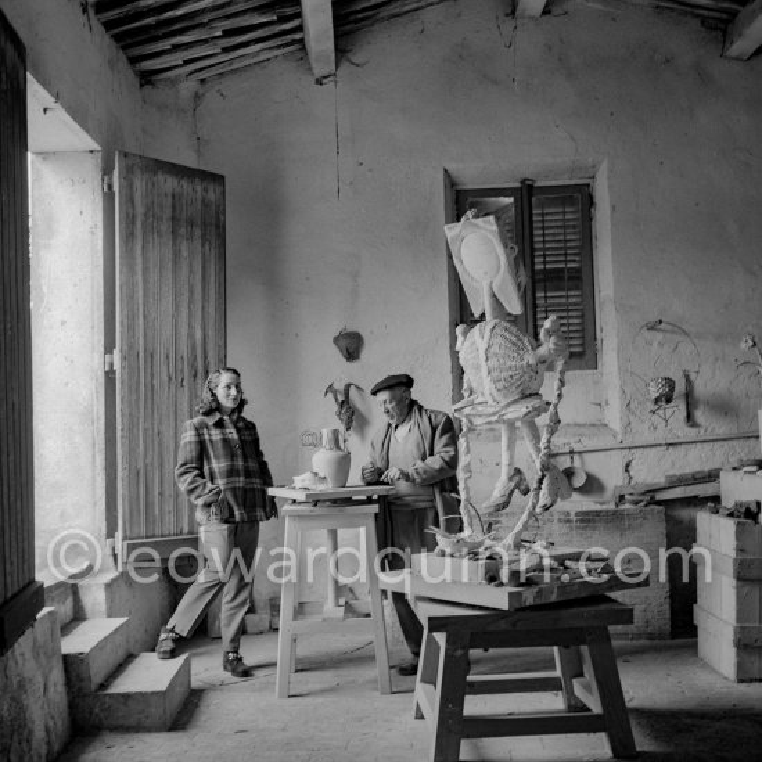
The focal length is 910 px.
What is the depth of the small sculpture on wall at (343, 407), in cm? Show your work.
Edges: (346, 382), (346, 432)
Physical span ≈ 34.4 cm
Span in pixels = 432 − 382 = 50 px
Depth = focal length × physical span / span in pixels = 910 × 34.4 / 50 = 626.1 cm
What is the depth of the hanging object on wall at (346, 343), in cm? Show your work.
Edges: (346, 327), (346, 362)
Physical span ≈ 23.7 cm
Span in pixels = 362 − 327 = 35 px
Depth = focal length × physical span / span in pixels = 910 × 23.7 / 35 = 616.2 cm
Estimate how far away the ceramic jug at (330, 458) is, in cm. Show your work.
Edges: (333, 428), (330, 487)
Physical span ≈ 32.3 cm
Span in pixels = √((333 − 330)² + (487 − 428)²) = 59 px
Depth = focal length × physical span / span in pixels = 910 × 32.3 / 59 = 498.2 cm
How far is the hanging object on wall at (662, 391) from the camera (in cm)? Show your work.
Edges: (662, 376), (662, 405)
Physical span ≈ 19.5 cm
Span in pixels = 405 − 376 = 29 px
Depth = focal length × physical span / span in pixels = 910 × 19.5 / 29 = 611.9 cm
